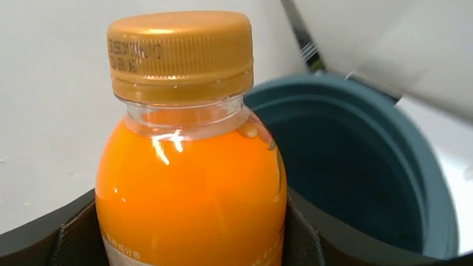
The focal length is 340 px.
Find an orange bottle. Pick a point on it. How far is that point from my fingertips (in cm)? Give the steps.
Where the fingertips would meet: at (196, 187), depth: about 14.9 cm
Orange bottle: at (191, 180), depth: about 9.4 cm
Ahead = object depth - fingertip depth = 9.4 - 14.9 = -5.5 cm
Right of the fingertips: about 0.1 cm
Down from the fingertips: about -0.8 cm
Distance = sqrt(ahead^2 + right^2 + down^2) = sqrt((-5.5)^2 + 0.1^2 + (-0.8)^2) = 5.6 cm
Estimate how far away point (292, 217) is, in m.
0.109
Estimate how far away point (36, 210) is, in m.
0.576
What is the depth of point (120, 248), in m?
0.102
